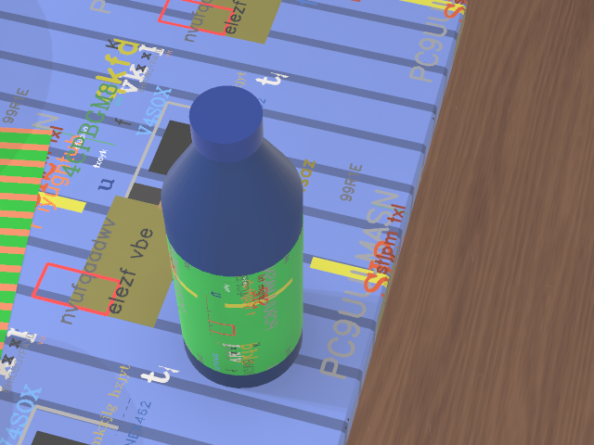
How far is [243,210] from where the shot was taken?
0.537 meters

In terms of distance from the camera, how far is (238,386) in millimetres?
654

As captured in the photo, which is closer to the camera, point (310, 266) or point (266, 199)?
point (266, 199)

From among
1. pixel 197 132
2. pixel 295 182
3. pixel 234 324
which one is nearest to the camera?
pixel 197 132

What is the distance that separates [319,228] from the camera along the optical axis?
71.0 cm

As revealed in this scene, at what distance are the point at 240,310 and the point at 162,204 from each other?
2.56 inches

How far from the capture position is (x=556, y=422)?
158.2cm

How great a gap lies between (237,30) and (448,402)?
0.906m

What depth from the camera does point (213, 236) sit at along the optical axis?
1.783 feet

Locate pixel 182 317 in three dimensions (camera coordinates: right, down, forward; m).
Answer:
(-0.057, 0.047, 0.628)

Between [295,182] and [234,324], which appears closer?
[295,182]

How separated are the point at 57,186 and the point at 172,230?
19.1 cm

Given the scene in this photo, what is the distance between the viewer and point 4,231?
70.9 centimetres

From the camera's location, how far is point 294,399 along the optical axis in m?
0.653

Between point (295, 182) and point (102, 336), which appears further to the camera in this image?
point (102, 336)

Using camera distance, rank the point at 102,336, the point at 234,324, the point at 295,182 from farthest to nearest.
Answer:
the point at 102,336
the point at 234,324
the point at 295,182

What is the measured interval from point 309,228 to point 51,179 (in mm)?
152

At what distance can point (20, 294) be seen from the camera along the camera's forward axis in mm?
687

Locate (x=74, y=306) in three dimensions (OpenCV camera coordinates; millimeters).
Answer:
(-119, 45, 683)

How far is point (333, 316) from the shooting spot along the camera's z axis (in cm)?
67.9

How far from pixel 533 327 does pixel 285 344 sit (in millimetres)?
1069

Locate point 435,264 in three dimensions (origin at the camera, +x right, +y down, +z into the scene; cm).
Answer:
(18.7, 5.7, 170.9)
